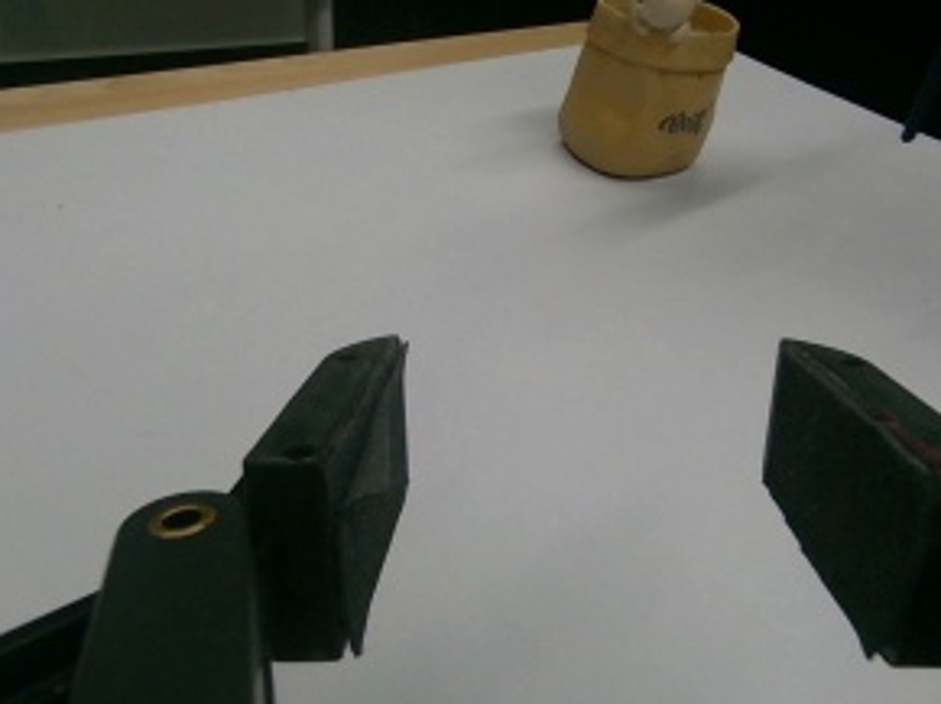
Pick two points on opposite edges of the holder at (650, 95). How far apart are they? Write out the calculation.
Actual size ≈ 7.3 cm
Opposite edges: (579, 62), (712, 106)
Apparent size = √((712 − 579)² + (106 − 62)²) = 140 px
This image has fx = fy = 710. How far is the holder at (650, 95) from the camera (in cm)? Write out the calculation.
Depth = focal length × actual size ÷ apparent size = 710 × 7.3 ÷ 140 = 37.0 cm
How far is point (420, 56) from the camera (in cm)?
54.2
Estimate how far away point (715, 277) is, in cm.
32.1
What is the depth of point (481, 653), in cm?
17.2
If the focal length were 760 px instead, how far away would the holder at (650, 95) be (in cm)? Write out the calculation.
Depth = focal length × actual size ÷ apparent size = 760 × 7.3 ÷ 140 = 39.6 cm
